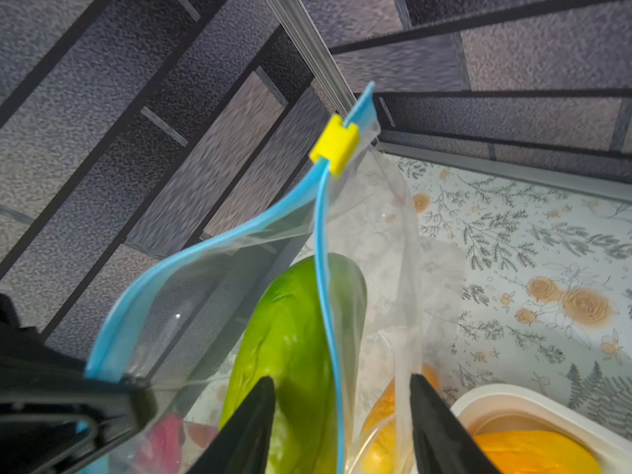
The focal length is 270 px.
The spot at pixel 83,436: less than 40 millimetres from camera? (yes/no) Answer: No
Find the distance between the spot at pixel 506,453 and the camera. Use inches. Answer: 8.8 inches
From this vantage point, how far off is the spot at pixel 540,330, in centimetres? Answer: 28.7 centimetres
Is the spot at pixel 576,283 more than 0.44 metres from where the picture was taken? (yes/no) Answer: No
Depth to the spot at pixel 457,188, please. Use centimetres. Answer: 43.7 centimetres
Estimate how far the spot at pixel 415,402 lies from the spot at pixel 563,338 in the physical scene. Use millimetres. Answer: 321 millimetres
